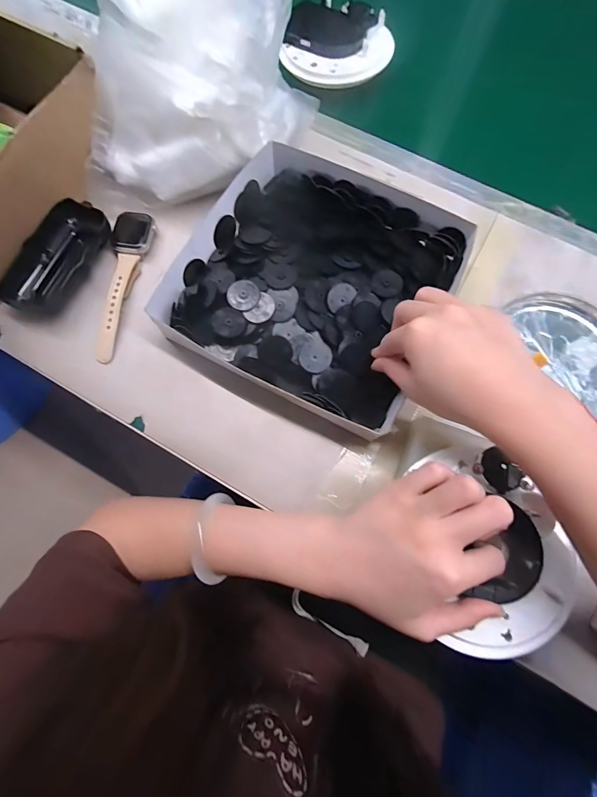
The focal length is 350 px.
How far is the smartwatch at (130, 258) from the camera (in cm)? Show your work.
Endpoints: (146, 213), (97, 360)
Actual size: about 13.9 cm
Size in the image = sqrt((146 - 97)^2 + (360 - 213)^2) = 155 px
Depth = focal length * actual size / size in the image = 350 * 13.9 / 155 = 31.4 cm
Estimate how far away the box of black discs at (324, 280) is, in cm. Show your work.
Endpoints: (157, 286), (401, 408)
Actual size: about 24.0 cm
Size in the image = sqrt((401 - 157)^2 + (408 - 286)^2) = 273 px
Depth = focal length * actual size / size in the image = 350 * 24.0 / 273 = 30.8 cm
